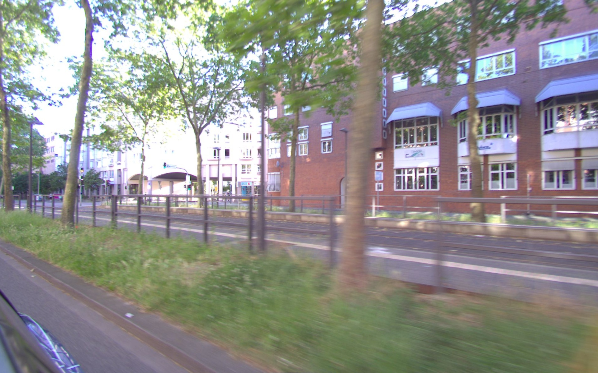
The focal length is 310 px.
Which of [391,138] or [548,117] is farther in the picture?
[391,138]

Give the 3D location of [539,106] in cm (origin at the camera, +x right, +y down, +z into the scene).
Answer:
(1788, -560, 2264)

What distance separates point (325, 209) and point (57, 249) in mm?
28282

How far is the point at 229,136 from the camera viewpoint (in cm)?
5513

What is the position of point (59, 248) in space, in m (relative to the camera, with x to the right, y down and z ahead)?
(-4.93, 1.30, 6.54)

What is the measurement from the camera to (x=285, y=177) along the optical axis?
3801cm

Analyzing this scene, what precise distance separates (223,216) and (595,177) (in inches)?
1147

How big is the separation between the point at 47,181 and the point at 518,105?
95.6m

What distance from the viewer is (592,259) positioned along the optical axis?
6.42m

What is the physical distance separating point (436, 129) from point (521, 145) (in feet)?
28.3

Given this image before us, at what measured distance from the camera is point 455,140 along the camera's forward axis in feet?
85.8

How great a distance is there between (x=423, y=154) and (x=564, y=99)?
33.0ft

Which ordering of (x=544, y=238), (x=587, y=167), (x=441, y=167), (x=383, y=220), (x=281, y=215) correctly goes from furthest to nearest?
(x=441, y=167) > (x=587, y=167) > (x=281, y=215) > (x=383, y=220) > (x=544, y=238)

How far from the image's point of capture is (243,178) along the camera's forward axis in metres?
54.8

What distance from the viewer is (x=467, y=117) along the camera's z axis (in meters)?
25.1

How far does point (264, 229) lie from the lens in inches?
474

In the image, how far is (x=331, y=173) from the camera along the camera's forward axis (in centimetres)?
3386

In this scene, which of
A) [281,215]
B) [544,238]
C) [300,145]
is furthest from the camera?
[300,145]

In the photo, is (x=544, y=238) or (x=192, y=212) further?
(x=192, y=212)

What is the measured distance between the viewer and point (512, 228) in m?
9.95

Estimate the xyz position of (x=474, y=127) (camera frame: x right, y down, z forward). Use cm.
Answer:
(1438, -448, 2475)

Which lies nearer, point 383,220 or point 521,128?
point 383,220

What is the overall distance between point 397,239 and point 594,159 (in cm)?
2082
